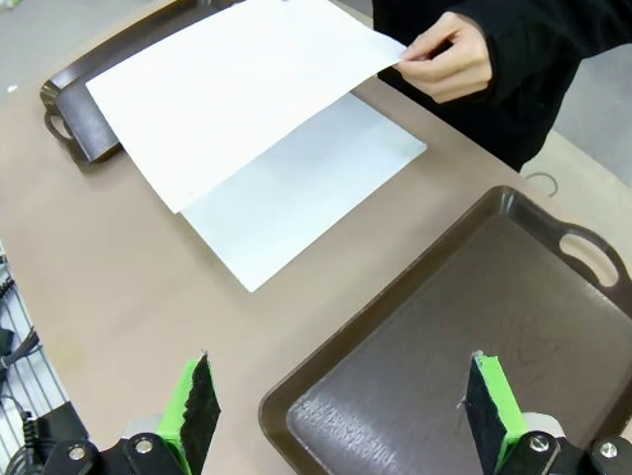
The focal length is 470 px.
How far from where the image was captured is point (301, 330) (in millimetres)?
475

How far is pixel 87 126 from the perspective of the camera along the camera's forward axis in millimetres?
673

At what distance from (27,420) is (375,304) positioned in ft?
1.762

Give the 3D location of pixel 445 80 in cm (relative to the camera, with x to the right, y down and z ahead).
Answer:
(12.3, -14.9, 41.3)

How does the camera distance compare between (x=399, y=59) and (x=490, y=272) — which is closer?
(x=399, y=59)

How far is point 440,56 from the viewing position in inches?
15.81

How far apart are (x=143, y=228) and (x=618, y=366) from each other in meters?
0.573

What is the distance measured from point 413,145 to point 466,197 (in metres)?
0.099

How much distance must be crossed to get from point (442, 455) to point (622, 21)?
1.579ft

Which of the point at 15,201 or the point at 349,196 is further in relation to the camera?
the point at 15,201

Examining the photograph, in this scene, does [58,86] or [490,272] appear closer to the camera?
[490,272]

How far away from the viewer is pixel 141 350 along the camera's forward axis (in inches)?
19.13

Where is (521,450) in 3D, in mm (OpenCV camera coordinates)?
(45, 47, 89)

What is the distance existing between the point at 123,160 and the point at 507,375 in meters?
0.568

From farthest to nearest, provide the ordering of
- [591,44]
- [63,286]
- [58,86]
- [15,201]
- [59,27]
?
[59,27], [58,86], [15,201], [63,286], [591,44]

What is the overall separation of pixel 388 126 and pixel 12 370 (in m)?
0.687

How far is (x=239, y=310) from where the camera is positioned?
495 mm

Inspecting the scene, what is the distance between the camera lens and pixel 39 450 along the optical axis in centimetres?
53.2

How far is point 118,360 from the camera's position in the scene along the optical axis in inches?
19.01

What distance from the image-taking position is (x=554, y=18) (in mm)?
391

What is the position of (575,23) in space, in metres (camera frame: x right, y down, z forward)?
(0.266, -0.220, 0.393)

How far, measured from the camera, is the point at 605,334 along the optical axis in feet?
1.351

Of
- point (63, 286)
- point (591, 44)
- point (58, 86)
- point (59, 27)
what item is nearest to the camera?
point (591, 44)
